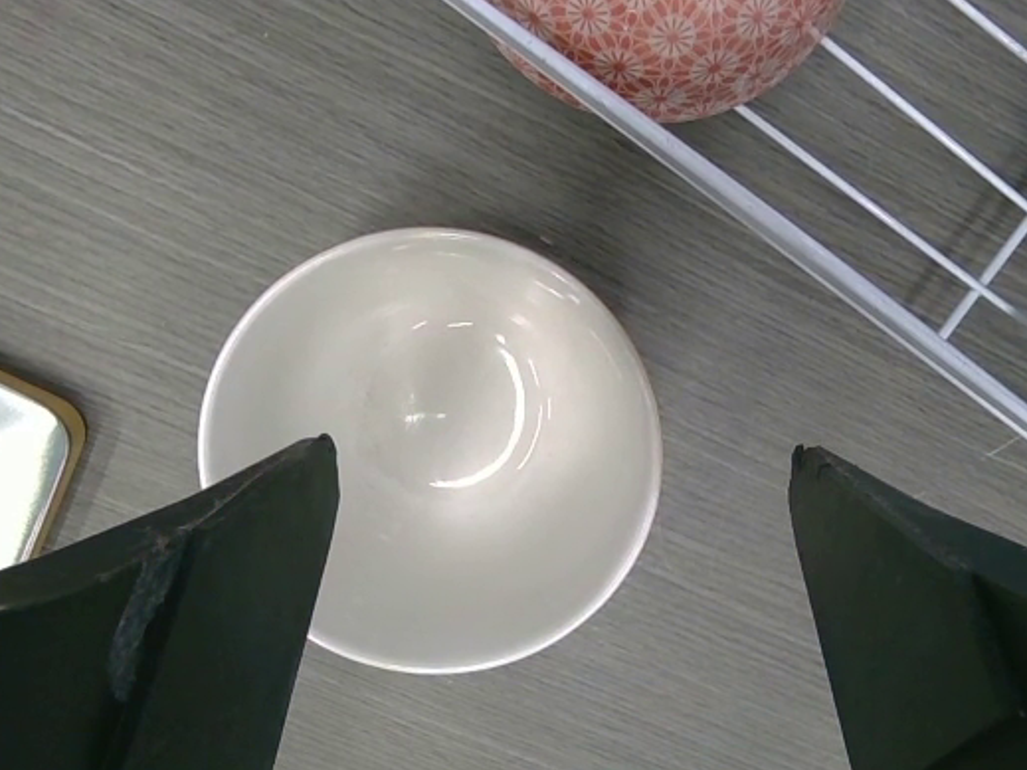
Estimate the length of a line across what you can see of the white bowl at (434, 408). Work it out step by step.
True size ≈ 11.5 cm
Opposite edges: (308, 260), (570, 632)
Apparent size = √((570 − 308)² + (632 − 260)²) = 455 px
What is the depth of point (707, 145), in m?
0.245
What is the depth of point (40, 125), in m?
0.235
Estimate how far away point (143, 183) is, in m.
0.239
